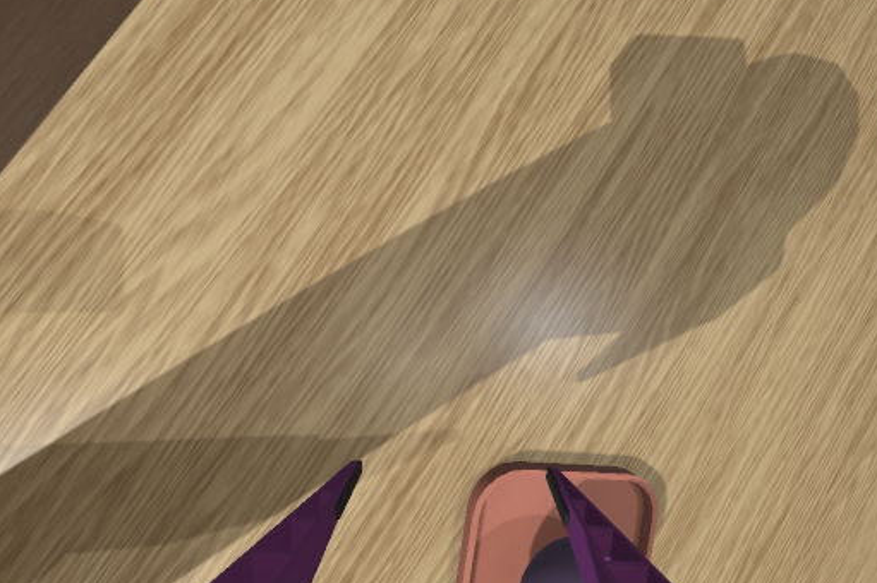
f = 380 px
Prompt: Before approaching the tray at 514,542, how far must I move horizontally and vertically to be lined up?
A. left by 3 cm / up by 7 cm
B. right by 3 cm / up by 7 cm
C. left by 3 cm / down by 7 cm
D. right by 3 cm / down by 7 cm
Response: D

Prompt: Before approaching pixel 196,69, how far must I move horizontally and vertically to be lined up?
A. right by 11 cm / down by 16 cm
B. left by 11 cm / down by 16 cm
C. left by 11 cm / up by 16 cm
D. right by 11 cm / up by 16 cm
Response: C

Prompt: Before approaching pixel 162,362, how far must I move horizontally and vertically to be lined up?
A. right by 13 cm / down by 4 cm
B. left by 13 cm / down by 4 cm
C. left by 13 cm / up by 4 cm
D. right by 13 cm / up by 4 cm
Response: C

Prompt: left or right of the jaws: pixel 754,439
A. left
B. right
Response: B

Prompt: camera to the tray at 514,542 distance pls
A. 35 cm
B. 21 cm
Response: B

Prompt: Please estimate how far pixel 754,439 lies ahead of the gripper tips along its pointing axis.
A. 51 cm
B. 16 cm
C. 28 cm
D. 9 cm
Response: D

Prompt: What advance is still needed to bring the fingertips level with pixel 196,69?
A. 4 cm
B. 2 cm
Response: A

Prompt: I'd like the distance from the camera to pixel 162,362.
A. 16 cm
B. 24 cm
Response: A

